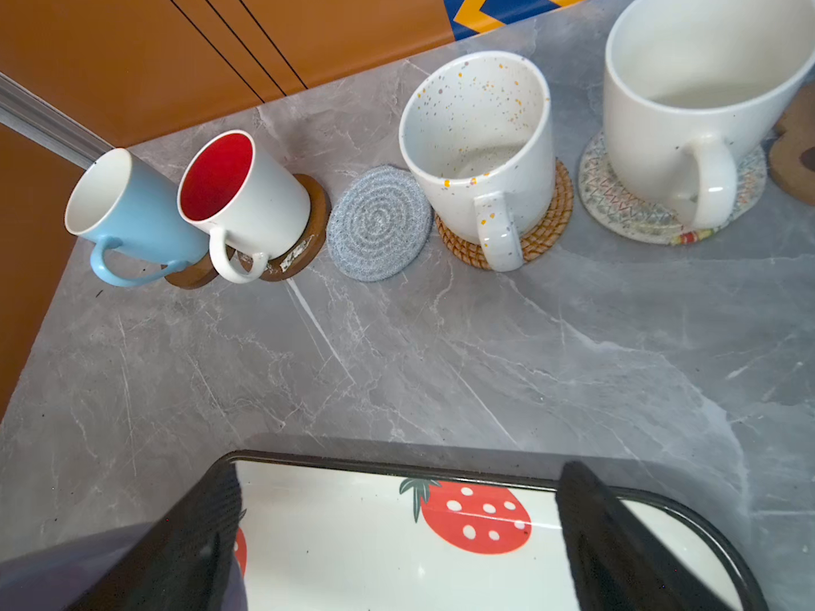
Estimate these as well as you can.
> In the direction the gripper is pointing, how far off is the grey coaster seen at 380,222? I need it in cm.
Approx. 26.2 cm
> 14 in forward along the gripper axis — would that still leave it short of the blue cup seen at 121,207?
No
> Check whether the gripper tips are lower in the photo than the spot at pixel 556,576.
No
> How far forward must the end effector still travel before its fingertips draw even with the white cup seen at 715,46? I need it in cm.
Approx. 17.2 cm
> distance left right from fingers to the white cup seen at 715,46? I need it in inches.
Right 6.8 in
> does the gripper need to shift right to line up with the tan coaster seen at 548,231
Yes
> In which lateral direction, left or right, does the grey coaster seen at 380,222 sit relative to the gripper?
Left
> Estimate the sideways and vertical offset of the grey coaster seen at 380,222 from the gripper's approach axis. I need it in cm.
Left 1.7 cm / down 3.8 cm
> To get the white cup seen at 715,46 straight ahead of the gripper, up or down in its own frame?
Up
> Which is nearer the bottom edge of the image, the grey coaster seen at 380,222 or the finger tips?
The finger tips
